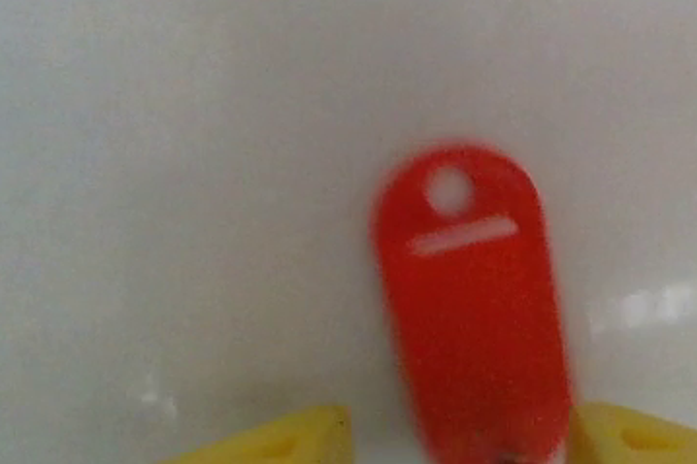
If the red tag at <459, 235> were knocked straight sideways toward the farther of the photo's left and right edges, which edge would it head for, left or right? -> left
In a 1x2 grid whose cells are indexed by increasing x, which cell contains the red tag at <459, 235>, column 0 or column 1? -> column 1
